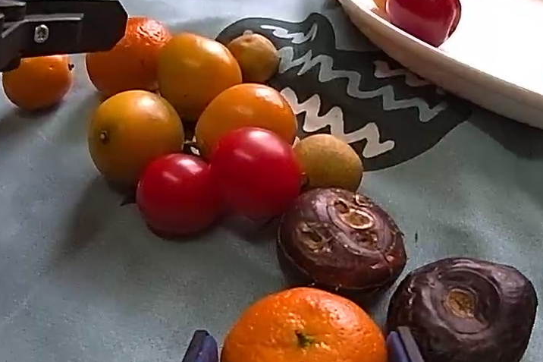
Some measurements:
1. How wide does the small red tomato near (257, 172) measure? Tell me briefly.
Something like 2.8 centimeters.
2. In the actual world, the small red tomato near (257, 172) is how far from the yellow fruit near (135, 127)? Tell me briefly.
5.1 centimeters or so.
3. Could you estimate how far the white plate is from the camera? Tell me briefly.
Maybe 29.2 centimeters.
